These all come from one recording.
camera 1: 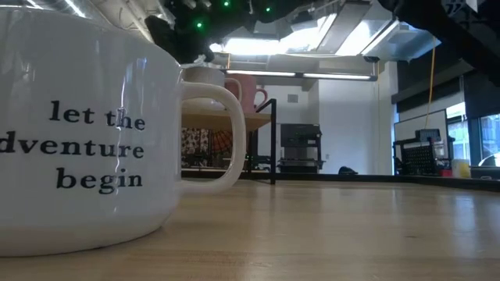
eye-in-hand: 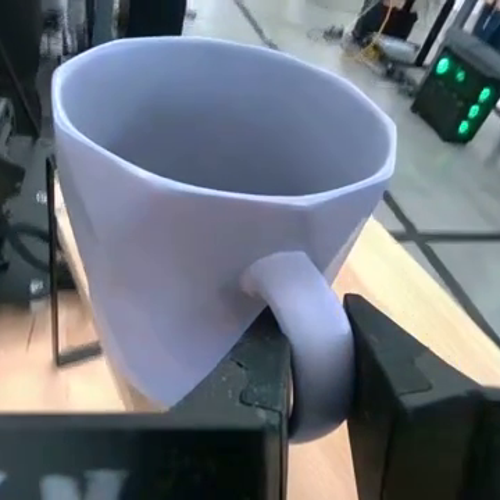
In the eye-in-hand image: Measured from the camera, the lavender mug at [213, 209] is 8.9 cm away.
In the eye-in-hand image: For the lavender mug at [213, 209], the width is 9.4 cm.
